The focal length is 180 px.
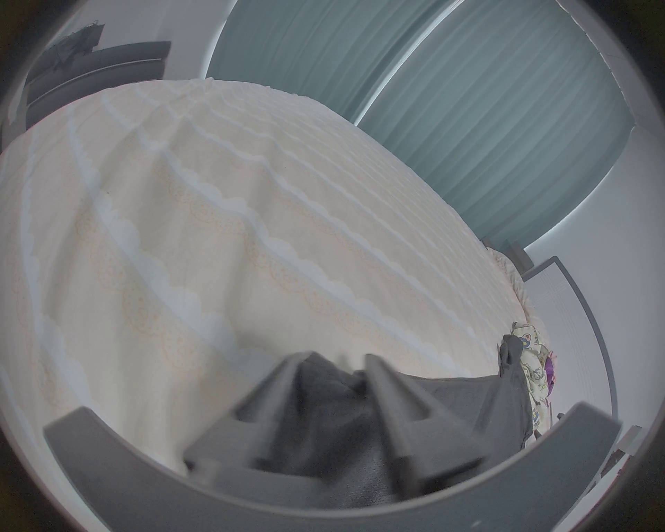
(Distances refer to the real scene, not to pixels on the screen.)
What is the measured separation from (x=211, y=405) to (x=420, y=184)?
0.930 meters

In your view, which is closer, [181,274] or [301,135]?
[181,274]

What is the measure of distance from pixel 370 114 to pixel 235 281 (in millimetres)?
1415

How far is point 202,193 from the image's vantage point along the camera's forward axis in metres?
0.122

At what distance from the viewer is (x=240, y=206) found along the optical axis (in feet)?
0.433

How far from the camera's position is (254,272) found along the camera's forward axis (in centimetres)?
11.4

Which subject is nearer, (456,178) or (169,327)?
(169,327)

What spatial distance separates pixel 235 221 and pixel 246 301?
61 millimetres

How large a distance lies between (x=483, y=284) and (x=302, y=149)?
58.0 cm

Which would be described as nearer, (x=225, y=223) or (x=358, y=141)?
(x=225, y=223)

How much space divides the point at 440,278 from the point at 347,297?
202mm

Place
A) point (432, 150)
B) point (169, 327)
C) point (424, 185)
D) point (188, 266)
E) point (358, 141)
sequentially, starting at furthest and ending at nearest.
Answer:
point (432, 150) > point (424, 185) > point (358, 141) > point (188, 266) > point (169, 327)

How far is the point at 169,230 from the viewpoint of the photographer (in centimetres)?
9.3

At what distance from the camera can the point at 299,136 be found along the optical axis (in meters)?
0.297

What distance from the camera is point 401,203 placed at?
371 mm

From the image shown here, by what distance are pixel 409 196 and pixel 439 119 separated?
3.345 ft

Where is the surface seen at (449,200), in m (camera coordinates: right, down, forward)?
(0.916, -0.511, 1.197)

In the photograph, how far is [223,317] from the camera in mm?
87

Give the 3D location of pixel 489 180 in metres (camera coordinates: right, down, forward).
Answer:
(1.174, -0.634, 0.986)

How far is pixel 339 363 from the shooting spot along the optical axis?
11.0 cm

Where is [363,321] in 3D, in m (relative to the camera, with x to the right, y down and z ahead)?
(0.026, 0.045, 0.139)

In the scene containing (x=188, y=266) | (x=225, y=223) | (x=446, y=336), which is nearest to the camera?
(x=188, y=266)

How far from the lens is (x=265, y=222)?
14.0 centimetres
